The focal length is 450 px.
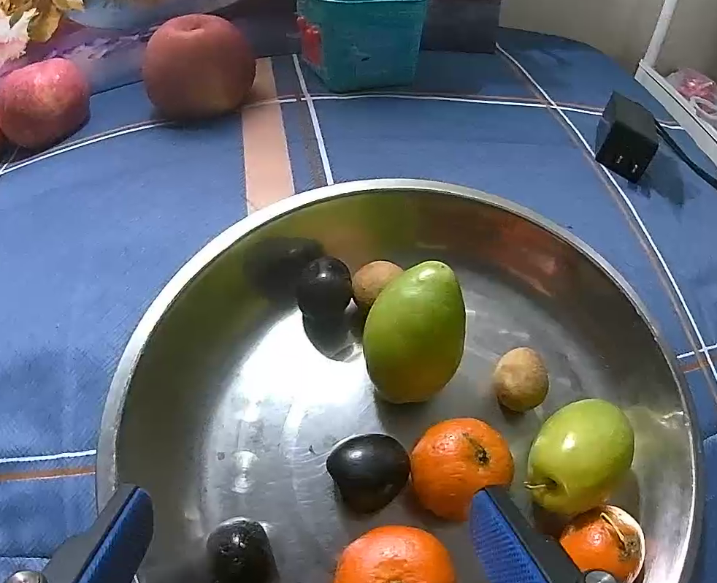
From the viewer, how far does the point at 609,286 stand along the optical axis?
184mm

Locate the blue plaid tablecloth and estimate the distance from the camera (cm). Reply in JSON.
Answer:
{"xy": [31, 277], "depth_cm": 20.0}

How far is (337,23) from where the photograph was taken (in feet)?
0.859

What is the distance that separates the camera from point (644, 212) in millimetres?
264

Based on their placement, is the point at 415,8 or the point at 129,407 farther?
the point at 415,8

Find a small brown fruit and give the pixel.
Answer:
(376, 284)

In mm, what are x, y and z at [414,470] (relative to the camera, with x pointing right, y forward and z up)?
(20, 145, -61)

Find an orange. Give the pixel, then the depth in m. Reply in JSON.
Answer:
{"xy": [602, 542], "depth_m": 0.121}

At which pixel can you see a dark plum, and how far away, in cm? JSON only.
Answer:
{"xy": [323, 284], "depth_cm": 18.2}

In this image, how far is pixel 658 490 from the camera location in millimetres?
144

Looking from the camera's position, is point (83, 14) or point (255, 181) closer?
point (255, 181)

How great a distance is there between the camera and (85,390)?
167 mm

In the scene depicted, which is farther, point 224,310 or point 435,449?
point 224,310

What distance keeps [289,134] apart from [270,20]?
140 mm

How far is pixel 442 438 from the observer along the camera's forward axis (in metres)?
0.142

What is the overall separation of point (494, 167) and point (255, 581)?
0.839 feet

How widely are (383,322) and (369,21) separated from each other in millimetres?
223

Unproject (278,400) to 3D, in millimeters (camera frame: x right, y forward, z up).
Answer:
(-32, 174, -44)

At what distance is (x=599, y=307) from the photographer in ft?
0.615

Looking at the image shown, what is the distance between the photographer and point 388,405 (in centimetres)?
17.6

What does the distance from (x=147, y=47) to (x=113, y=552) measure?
292 millimetres
